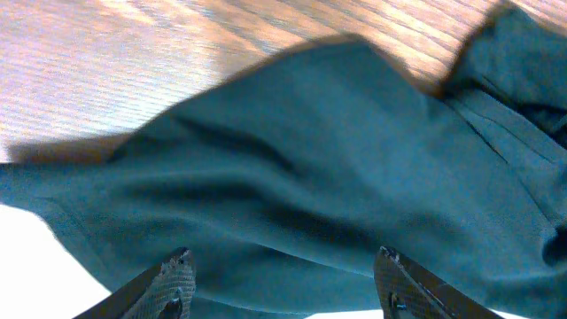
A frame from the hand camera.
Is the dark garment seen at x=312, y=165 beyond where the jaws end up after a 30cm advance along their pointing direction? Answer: No
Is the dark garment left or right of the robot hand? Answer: Right
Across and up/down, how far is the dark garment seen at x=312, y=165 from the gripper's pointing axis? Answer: Right 2.2cm, then down 3.7cm
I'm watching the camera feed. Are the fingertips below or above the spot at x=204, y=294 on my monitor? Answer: Above
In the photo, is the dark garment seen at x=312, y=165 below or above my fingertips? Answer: Above
